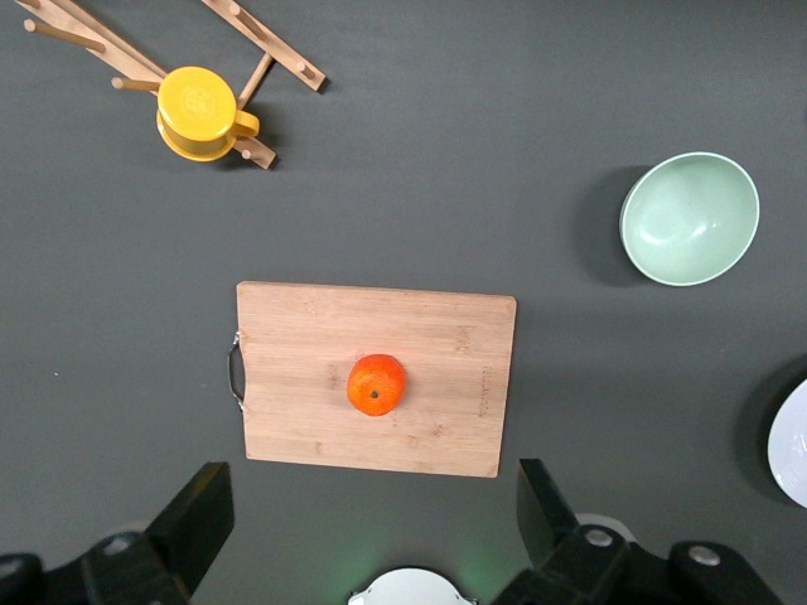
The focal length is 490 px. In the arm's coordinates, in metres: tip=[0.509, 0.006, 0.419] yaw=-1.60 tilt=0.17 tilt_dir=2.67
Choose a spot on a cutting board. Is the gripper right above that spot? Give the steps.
Cutting board: pixel (304, 334)
Where the gripper would land: (424, 274)
Gap right in the picture ≈ -0.146 m
Gap up in the picture ≈ -0.070 m
Picture right, in the arm's axes = (cos(yaw), sin(yaw)) = (cos(-1.60), sin(-1.60)) = (-0.029, -1.000)
Picture up, in the arm's axes = (-sin(yaw), cos(yaw)) = (1.000, -0.029)
Move = gap right × picture right + gap up × picture up = -0.146 × (-0.029, -1.000) + (-0.070) × (1.000, -0.029) = (-0.066, 0.148) m
Goal = tip + move = (0.509, 0.006) + (-0.066, 0.148) = (0.443, 0.154) m
Distance to move = √((-0.066)² + 0.148²) = 0.162 m
Lined up (within 0.02 m)? 0.162 ≥ 0.02, so no
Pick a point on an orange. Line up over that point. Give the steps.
Orange: pixel (376, 381)
Where the gripper would land: (424, 274)
Gap right in the picture ≈ -0.053 m
Gap up in the picture ≈ -0.109 m
Picture right, in the arm's axes = (cos(yaw), sin(yaw)) = (cos(-1.60), sin(-1.60)) = (-0.029, -1.000)
Picture up, in the arm's axes = (-sin(yaw), cos(yaw)) = (1.000, -0.029)
Move = gap right × picture right + gap up × picture up = -0.053 × (-0.029, -1.000) + (-0.109) × (1.000, -0.029) = (-0.107, 0.056) m
Goal = tip + move = (0.509, 0.006) + (-0.107, 0.056) = (0.402, 0.062) m
Distance to move = √((-0.107)² + 0.056²) = 0.121 m
Lined up before the move (within 0.02 m)? 0.121 ≥ 0.02, so no
